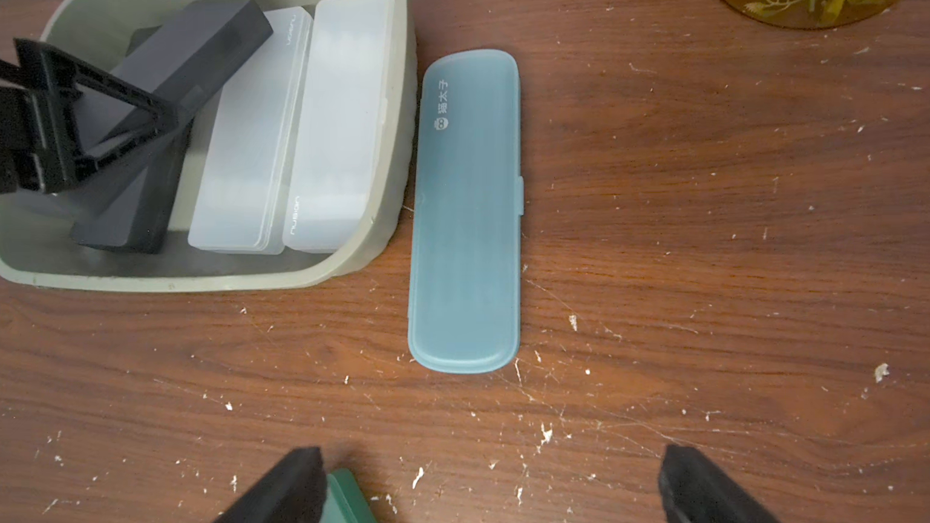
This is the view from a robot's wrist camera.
Compared with panning left, does panning the camera right carry less or more chance of the dark grey pencil case near [203, 57] blocking the middle of the view?
Answer: Less
If the image centre were the origin and the x-axis pointed left, would the dark grey pencil case near [203, 57]'s x value be positive or negative?
Answer: Positive
